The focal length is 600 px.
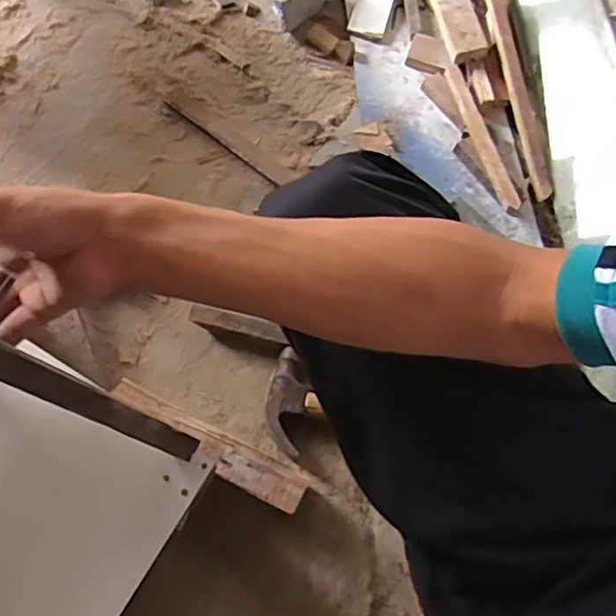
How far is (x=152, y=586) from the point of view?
0.63m

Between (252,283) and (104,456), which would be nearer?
(252,283)

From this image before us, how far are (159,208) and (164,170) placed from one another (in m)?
0.49

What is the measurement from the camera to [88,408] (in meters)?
0.40

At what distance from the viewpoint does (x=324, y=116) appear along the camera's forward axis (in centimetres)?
88.2

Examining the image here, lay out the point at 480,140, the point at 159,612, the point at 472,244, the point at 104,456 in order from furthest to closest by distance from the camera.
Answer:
the point at 480,140 → the point at 159,612 → the point at 104,456 → the point at 472,244

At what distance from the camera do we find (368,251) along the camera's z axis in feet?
1.17

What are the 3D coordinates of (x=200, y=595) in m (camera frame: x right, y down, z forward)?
(-0.114, 0.298, 0.636)

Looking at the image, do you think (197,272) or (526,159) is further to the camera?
(526,159)

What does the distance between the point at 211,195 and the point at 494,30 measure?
495mm

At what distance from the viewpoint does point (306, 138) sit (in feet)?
2.85

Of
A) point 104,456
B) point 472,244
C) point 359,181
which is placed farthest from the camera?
point 104,456

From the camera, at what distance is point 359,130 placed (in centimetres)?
86.2

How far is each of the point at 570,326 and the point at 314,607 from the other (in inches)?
17.98

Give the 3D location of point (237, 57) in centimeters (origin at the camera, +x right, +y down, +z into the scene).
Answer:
(-11.0, -38.9, 91.4)

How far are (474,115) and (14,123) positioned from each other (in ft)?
2.16

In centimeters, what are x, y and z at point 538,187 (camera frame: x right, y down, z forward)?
(32.1, -17.0, 86.2)

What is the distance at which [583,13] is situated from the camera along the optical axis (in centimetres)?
93.1

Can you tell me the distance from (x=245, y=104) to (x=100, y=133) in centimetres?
21.5

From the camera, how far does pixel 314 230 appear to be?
366 mm

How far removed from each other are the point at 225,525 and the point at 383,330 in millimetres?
392

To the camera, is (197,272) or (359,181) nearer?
(197,272)

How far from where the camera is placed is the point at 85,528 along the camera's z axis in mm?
470
